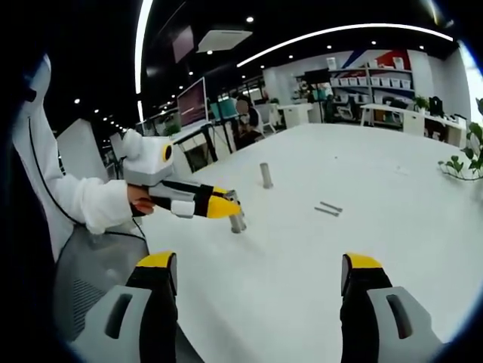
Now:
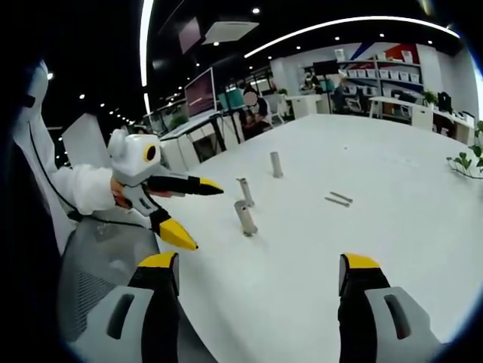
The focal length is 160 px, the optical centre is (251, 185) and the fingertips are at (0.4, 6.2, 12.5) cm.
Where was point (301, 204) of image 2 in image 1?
[291, 214]
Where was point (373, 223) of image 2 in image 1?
[363, 231]
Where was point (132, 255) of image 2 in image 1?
[125, 264]
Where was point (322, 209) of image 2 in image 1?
[312, 219]
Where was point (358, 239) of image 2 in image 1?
[348, 247]
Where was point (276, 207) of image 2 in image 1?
[267, 218]
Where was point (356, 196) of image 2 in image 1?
[346, 204]
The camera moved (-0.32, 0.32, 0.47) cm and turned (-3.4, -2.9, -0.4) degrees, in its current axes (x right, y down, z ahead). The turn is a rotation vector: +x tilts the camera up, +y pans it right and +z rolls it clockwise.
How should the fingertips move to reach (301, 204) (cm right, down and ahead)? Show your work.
Same point in image 1: (291, 214)
Lens distortion: small
Without the rotation = (291, 214) rotated by (3.4, 2.9, 0.4) degrees = (299, 205)
Shift in x = 299 − 301 = -2 px, too small to triangulate
Depth ≈ 29.8 cm
Right of the camera ≈ 9.6 cm
Down from the camera ≈ 3.7 cm
From the fingertips = (right, down, depth) − fingertips = (9.6, 3.7, 29.8) − (0.4, 6.2, 12.5) = (9.2, -2.5, 17.3) cm
Between the fingers? no
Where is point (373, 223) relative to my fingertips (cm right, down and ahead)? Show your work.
Same point in image 1: (363, 231)
Lens distortion: too large to triangulate
Depth ≈ 20.4 cm
Right of the camera ≈ 20.1 cm
Down from the camera ≈ 6.3 cm
From the fingertips = (right, down, depth) − fingertips = (20.1, 6.3, 20.4) − (0.4, 6.2, 12.5) = (19.7, 0.1, 7.9) cm
Between the fingers? no
